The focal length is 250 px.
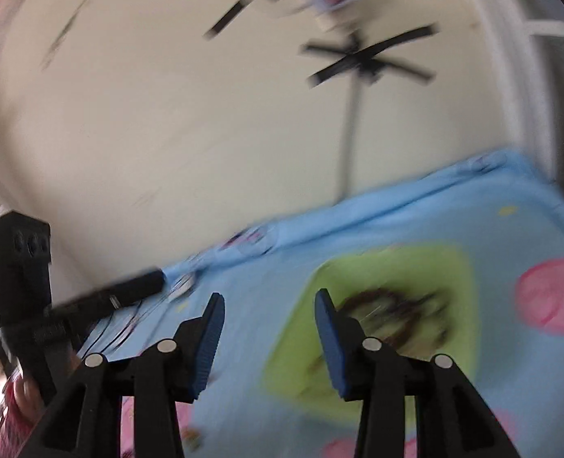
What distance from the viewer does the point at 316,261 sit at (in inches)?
15.08

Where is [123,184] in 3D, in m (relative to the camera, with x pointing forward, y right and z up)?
(0.485, -0.359, 0.106)

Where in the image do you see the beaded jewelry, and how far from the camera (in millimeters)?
(388,317), 223 millimeters

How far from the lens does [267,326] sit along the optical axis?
317 millimetres

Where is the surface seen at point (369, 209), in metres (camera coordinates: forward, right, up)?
(0.389, 0.142, 0.032)

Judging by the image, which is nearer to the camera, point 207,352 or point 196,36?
point 207,352

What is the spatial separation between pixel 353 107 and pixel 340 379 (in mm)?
379

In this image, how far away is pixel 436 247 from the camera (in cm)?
21.3

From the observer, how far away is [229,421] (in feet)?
0.689

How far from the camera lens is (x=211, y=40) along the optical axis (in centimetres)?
31.2

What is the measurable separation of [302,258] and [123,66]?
50.4cm

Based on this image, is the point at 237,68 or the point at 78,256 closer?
the point at 237,68

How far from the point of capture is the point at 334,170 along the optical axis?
0.408m

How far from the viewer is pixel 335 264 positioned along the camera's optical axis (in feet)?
0.929

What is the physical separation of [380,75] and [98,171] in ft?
2.041

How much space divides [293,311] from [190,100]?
0.374 metres

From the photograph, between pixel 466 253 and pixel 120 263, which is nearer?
pixel 466 253

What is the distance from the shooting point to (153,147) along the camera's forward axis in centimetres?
42.9

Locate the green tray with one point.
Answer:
[457,295]
